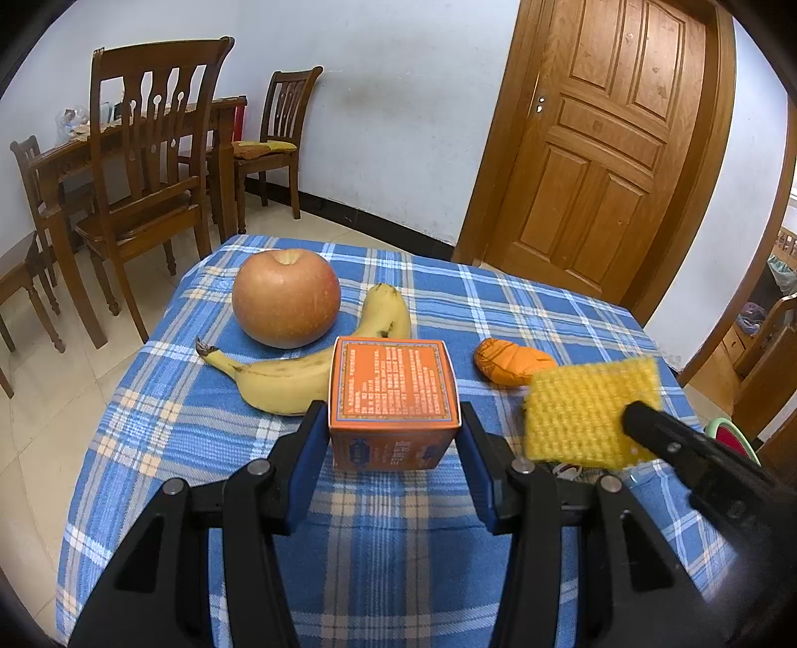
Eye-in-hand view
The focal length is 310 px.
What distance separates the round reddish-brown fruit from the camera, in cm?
That's 16.8 centimeters.

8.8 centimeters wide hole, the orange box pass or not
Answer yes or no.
Yes

